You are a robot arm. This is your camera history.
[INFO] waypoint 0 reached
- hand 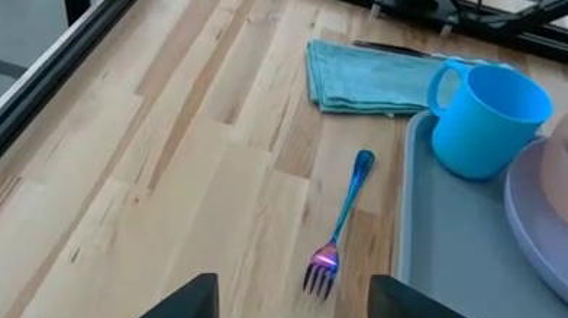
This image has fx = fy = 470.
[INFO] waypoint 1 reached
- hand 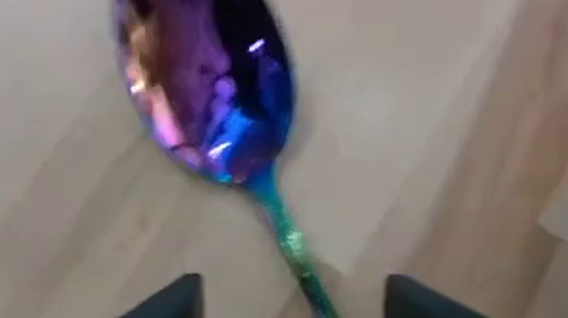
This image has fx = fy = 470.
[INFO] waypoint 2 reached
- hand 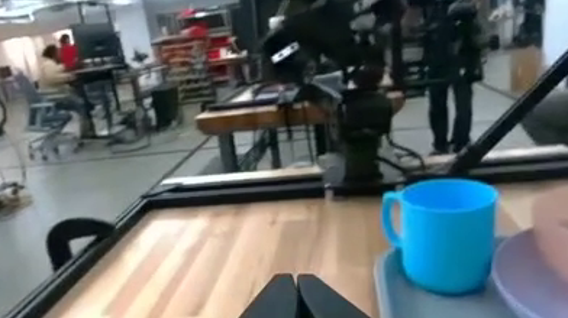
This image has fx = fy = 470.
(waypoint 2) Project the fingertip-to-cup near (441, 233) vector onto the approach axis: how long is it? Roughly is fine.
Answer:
Around 0.29 m.
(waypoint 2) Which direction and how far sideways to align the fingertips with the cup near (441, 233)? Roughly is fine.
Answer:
0.15 m right.
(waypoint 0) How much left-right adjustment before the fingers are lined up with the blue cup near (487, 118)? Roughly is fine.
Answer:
0.20 m right.
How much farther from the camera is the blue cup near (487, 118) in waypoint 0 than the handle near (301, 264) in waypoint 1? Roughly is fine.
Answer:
0.30 m.
